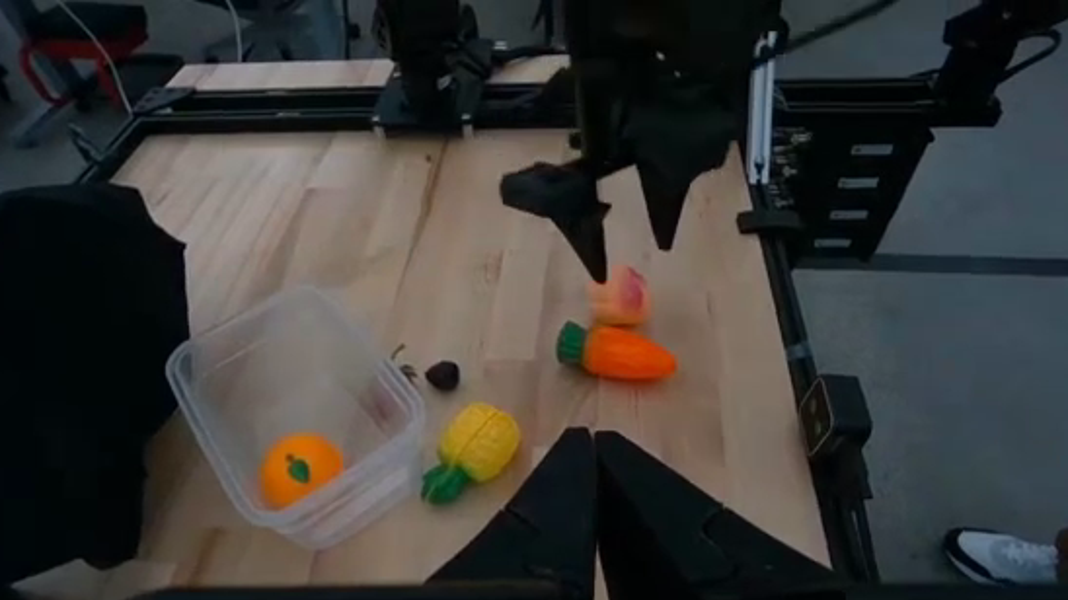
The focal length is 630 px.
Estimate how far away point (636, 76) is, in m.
0.396
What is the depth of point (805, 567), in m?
0.062
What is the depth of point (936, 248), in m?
1.844
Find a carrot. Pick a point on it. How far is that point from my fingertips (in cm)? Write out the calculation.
Where the fingertips would meet: at (597, 466), depth ≈ 11.0 cm
Carrot: at (614, 353), depth ≈ 48.2 cm
Forward = object depth − fingertip depth = 48.2 − 11.0 = 37.2 cm
Right of the fingertips ≈ 4.8 cm
Down from the fingertips ≈ -2.1 cm
Straight-line distance = √(forward² + right² + down²) = √(37.2² + 4.8² + (-2.1)²) = 37.6 cm
